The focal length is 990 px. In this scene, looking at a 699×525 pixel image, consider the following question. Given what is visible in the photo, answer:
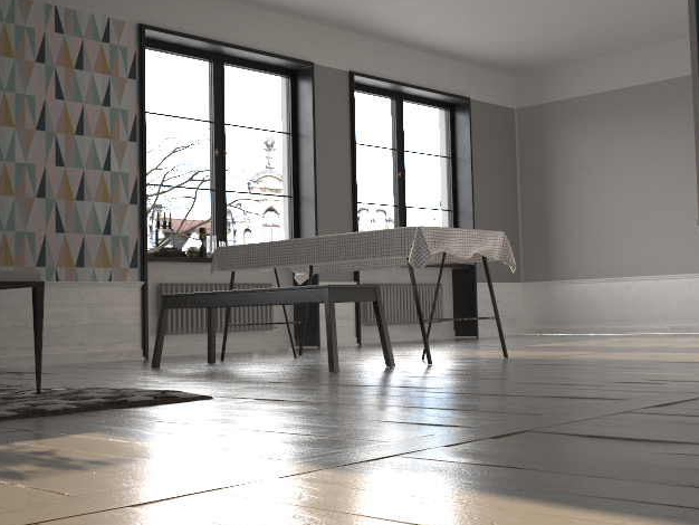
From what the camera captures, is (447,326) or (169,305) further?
(447,326)

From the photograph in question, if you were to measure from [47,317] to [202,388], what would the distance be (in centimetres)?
327

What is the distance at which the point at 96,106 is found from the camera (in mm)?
7600

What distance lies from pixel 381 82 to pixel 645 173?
2.94 meters

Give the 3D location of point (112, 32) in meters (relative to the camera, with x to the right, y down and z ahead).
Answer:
(-1.82, -1.77, 7.73)

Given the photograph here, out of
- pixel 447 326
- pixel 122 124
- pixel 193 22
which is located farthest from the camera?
pixel 447 326

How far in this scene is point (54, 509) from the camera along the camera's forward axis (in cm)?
163

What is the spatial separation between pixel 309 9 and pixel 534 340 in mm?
3664

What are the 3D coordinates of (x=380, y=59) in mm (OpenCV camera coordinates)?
(309, -2020, 9812)

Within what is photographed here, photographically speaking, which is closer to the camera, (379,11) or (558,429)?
(558,429)

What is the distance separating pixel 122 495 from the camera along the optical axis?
1.74 meters

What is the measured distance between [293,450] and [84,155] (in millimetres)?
5719

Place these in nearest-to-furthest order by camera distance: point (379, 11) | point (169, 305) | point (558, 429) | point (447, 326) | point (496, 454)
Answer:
point (496, 454) < point (558, 429) < point (169, 305) < point (379, 11) < point (447, 326)

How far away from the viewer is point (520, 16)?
9.00 m

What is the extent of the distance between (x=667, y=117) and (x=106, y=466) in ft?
29.3

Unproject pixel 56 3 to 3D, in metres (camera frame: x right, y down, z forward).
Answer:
(-2.15, -1.90, 7.41)

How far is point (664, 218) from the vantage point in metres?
9.98

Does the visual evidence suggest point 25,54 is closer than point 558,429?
No

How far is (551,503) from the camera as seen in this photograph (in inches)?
59.7

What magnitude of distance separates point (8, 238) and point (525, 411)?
16.8ft

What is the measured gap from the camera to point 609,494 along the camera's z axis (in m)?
1.57

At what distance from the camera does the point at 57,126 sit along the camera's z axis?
7.37m

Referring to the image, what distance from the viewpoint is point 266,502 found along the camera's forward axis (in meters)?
1.63
